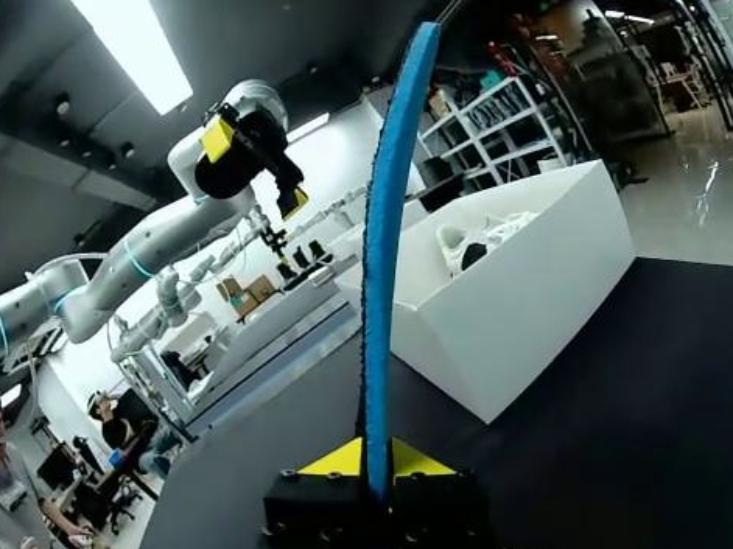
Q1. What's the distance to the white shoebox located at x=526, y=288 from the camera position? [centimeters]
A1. 26.5 centimeters.

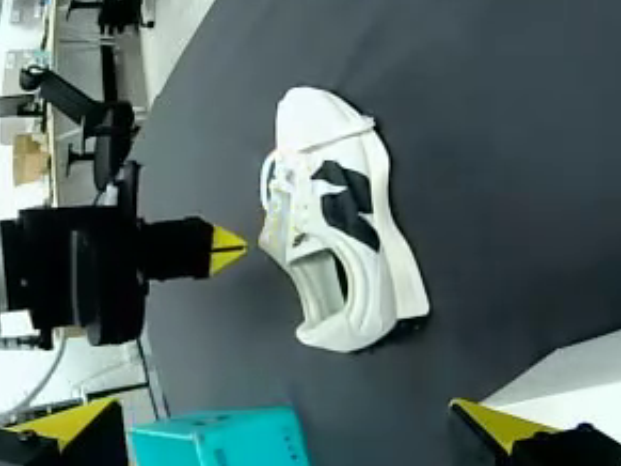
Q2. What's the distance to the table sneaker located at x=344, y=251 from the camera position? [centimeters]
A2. 39.6 centimeters.

